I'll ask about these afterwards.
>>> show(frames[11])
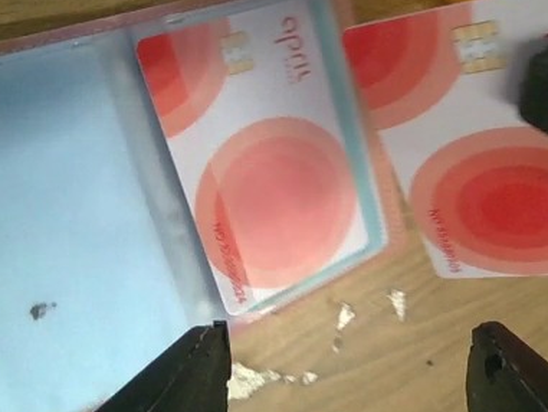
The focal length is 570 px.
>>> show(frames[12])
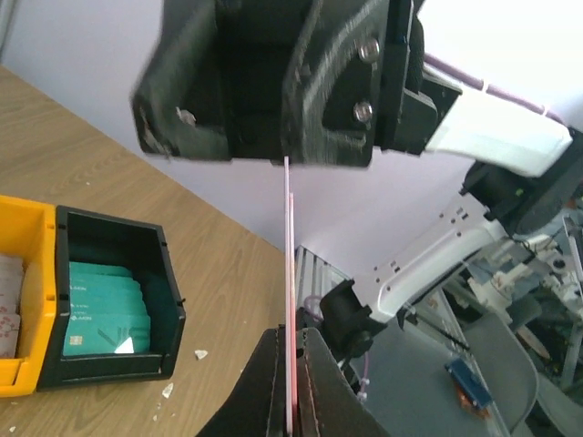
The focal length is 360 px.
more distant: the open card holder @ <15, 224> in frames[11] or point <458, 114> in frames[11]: open card holder @ <15, 224> in frames[11]
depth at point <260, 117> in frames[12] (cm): 15
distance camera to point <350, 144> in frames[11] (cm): 19
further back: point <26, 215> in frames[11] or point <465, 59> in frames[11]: point <26, 215> in frames[11]
